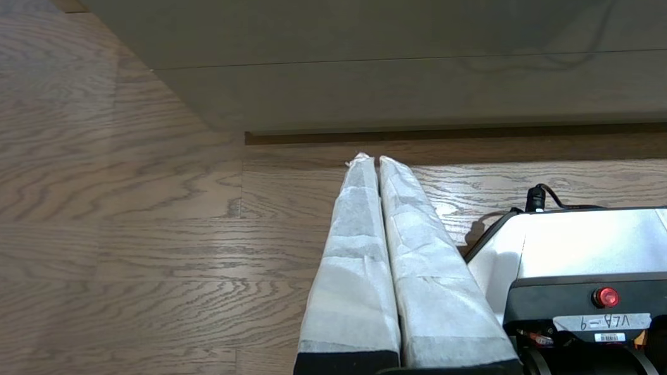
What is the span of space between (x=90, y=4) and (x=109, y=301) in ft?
2.069

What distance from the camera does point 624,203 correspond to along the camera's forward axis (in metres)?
0.835

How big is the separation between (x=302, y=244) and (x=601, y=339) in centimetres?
53.2

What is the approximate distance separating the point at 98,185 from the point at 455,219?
0.771 metres

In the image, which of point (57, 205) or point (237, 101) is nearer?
point (237, 101)

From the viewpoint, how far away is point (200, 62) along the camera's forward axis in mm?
548

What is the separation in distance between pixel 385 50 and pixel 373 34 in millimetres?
41

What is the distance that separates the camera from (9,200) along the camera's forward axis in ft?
2.988

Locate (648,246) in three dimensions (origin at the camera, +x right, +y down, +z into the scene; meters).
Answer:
(0.446, 0.083, 0.571)

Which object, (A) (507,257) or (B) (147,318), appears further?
(B) (147,318)

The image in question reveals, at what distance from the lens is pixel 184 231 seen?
0.873 m

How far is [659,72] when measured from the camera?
0.600m

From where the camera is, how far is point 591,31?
1.605ft

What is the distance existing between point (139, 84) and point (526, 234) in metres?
0.868

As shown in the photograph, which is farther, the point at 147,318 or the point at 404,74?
the point at 147,318

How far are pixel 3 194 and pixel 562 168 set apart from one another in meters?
1.213

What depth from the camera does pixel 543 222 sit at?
1.926 ft

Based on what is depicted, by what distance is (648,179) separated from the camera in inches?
33.27

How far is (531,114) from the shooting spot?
29.18 inches

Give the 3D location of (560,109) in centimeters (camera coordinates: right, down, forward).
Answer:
(40.1, -13.8, 71.8)

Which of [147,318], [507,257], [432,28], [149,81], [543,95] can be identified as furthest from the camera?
[149,81]

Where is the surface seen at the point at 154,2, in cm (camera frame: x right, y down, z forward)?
(-18.4, -19.1, 43.0)

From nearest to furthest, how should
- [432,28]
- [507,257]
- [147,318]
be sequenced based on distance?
[432,28]
[507,257]
[147,318]
